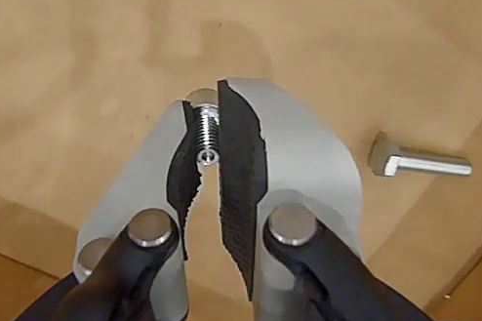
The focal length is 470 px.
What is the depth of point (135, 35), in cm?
16.3
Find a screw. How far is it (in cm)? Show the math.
Position in the image: (389, 156)
Opposite edges: (369, 151), (451, 175)
Apparent span = √((451 - 369)² + (175 - 151)²) = 85 px
Physical span ≈ 3.4 cm
Distance = focal length × physical span / apparent span = 470 × 3.4 / 85 = 18.8 cm
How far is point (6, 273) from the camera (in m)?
0.182
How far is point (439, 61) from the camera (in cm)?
17.1
